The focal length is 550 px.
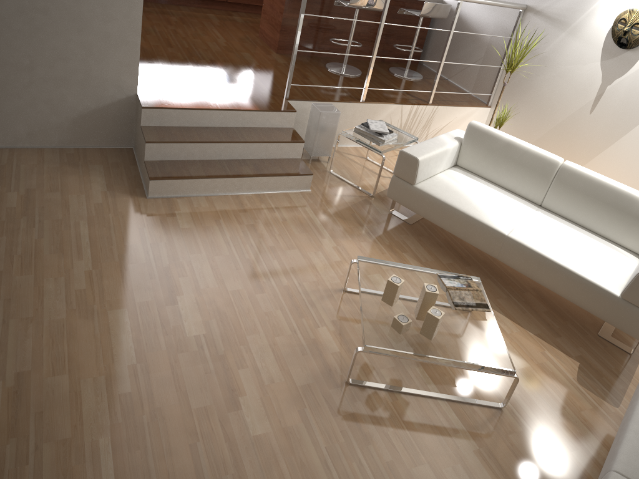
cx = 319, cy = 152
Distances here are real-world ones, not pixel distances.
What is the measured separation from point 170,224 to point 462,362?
1921 mm

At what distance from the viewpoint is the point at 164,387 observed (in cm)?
239

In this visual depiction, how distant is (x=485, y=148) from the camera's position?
408 centimetres

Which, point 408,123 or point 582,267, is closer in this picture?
point 582,267

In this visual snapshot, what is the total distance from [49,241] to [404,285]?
200cm

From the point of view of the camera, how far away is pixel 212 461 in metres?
2.13

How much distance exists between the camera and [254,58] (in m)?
5.47

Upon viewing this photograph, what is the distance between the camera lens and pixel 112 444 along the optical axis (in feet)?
6.93

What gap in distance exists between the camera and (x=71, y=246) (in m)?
3.09

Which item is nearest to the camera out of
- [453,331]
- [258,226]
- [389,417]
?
[389,417]

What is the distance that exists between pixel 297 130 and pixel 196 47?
1451 mm

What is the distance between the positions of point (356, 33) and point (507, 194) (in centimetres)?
285

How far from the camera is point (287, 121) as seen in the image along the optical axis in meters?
4.43

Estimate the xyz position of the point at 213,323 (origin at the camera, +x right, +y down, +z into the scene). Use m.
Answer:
(-0.54, 0.87, 2.78)

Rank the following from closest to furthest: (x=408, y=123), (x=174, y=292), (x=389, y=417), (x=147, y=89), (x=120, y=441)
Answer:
(x=120, y=441) < (x=389, y=417) < (x=174, y=292) < (x=147, y=89) < (x=408, y=123)

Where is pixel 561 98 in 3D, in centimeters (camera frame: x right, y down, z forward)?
(216, -47, 487)

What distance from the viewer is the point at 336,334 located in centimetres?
289

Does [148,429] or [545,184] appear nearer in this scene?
[148,429]

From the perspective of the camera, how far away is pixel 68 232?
3.19 m

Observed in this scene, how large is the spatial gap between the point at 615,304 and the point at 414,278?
1154mm

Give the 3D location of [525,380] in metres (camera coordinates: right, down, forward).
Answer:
(1.08, 1.20, 2.87)

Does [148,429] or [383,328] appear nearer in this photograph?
[148,429]

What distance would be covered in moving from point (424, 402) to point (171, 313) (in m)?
1.32
